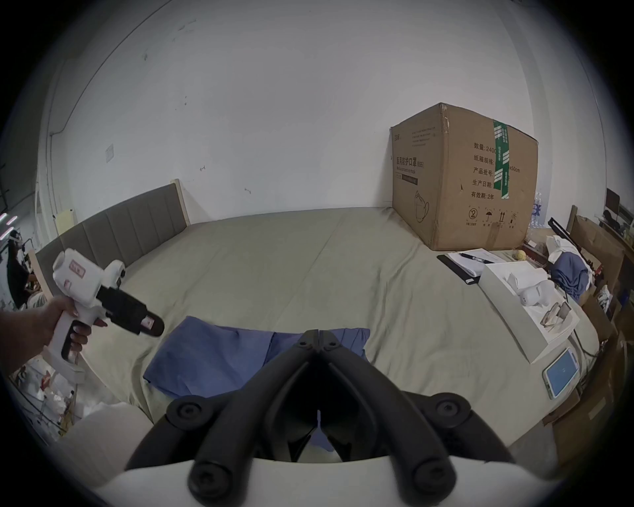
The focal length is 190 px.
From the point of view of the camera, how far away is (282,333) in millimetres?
331

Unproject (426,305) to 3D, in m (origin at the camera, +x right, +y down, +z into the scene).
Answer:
(0.245, 0.115, 0.364)

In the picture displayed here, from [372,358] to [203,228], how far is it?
122.6 cm

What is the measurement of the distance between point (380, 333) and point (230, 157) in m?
1.27

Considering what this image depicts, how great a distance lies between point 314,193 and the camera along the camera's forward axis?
3.708ft

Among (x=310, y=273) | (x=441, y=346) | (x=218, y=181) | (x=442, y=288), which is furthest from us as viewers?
(x=218, y=181)

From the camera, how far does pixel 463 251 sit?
53.1 centimetres

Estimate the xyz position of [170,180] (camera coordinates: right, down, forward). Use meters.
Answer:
(-1.169, -0.589, 1.125)

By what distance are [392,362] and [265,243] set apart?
2.034 feet

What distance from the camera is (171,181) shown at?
43.02 inches

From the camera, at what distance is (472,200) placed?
472mm

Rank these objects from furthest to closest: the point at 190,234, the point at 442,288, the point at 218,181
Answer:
the point at 218,181
the point at 190,234
the point at 442,288

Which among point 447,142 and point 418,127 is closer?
point 447,142

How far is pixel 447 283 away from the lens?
413mm

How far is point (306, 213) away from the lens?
108.3 centimetres

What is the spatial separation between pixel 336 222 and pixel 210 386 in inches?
31.66

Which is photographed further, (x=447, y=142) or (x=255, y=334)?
(x=447, y=142)

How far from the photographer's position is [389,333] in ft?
1.03

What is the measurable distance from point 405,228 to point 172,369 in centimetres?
90.3

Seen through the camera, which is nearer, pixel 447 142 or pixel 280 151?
pixel 447 142

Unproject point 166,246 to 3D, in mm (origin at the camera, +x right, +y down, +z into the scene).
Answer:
(-893, -42, 886)

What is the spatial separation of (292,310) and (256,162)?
3.341 feet

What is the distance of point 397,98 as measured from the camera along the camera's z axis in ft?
2.60
